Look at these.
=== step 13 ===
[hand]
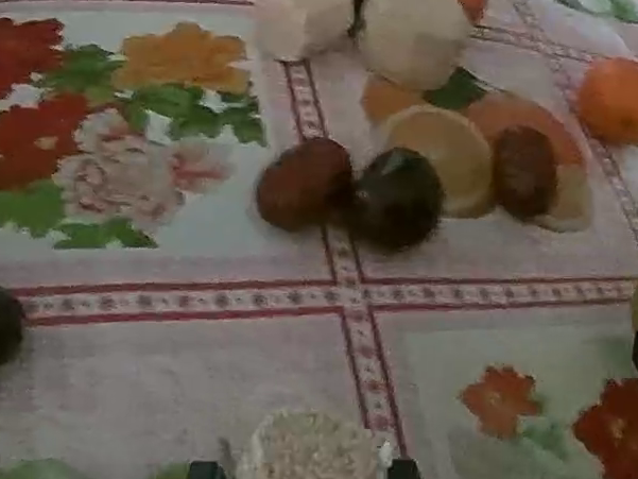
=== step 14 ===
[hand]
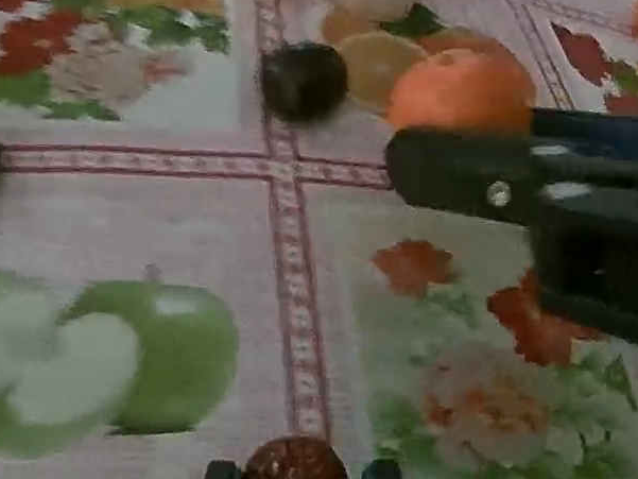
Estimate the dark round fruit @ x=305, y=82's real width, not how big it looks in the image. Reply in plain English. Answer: The span of the dark round fruit @ x=305, y=82 from edge to edge is 2.7 centimeters.
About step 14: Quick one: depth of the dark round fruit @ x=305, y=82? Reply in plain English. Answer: The distance from the camera to the dark round fruit @ x=305, y=82 comes out to 18.8 centimeters.
